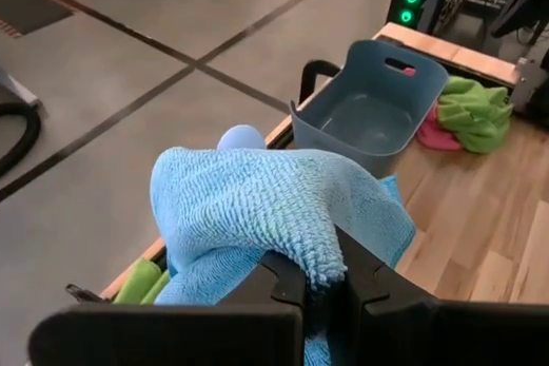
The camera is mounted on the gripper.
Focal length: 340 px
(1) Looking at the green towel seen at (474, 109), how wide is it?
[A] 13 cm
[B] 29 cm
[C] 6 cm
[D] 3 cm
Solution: [A] 13 cm
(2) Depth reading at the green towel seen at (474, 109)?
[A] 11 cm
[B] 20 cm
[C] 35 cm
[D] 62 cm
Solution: [D] 62 cm
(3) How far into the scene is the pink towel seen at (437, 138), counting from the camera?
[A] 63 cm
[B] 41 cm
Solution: [A] 63 cm
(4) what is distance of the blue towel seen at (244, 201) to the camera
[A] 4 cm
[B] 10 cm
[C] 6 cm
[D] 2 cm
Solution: [B] 10 cm
